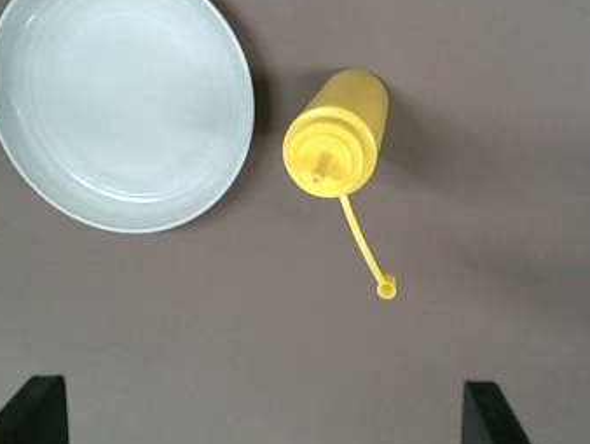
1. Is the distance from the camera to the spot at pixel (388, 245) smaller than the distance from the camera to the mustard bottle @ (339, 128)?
No.
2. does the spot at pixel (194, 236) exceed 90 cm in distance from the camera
No.
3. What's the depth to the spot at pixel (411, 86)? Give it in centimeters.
45.0 cm.
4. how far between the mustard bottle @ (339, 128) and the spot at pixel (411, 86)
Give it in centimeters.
14.3 cm.
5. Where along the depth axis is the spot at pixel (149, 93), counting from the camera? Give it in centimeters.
48.2 cm.
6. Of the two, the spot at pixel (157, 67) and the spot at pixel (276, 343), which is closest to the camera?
The spot at pixel (157, 67).
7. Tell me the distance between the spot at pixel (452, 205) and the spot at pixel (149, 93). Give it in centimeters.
23.1 cm.
